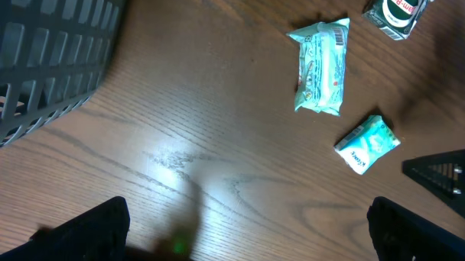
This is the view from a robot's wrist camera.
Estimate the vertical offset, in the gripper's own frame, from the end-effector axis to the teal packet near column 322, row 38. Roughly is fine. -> up: 3 centimetres
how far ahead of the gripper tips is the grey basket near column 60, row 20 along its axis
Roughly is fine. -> ~11 centimetres
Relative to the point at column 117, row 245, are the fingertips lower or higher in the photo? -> higher
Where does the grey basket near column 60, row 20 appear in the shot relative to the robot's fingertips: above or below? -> above
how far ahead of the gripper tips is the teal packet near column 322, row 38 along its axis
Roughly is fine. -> ~24 centimetres
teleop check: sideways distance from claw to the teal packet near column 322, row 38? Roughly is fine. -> right: 9 centimetres
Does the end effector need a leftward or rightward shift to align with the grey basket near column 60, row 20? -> left
